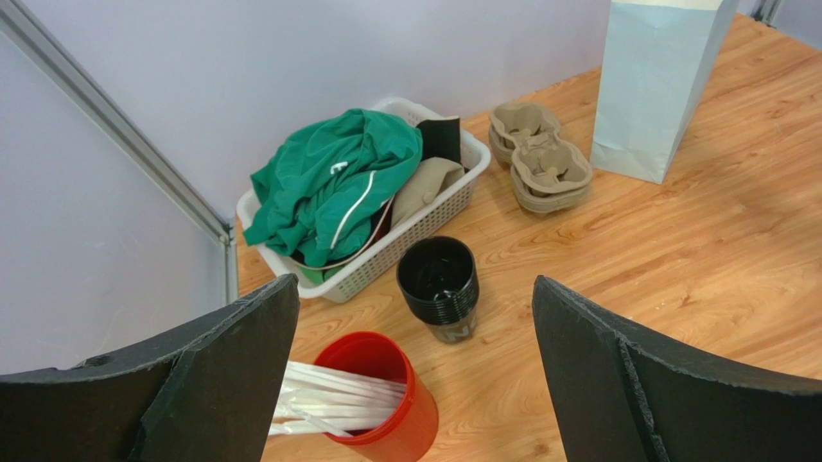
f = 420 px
To line up with the white plastic lattice basket at [381, 255], the gripper must shift left.
To center on the lidless black cup at [438, 281], the arm must translate right.
